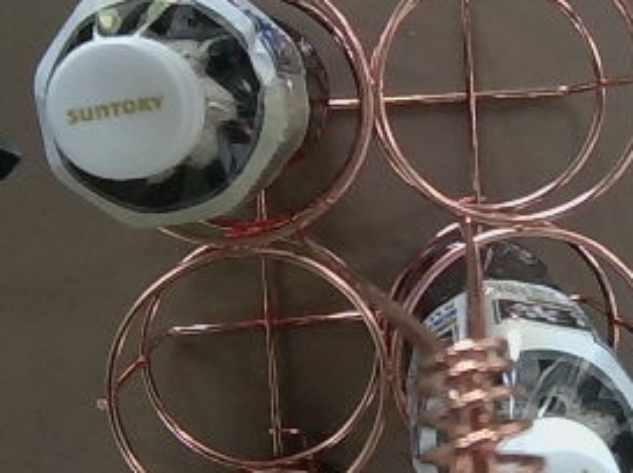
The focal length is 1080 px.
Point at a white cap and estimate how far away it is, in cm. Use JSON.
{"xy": [126, 105], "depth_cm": 23.3}
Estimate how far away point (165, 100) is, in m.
0.233
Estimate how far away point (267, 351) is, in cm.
44.5
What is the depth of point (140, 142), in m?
0.236
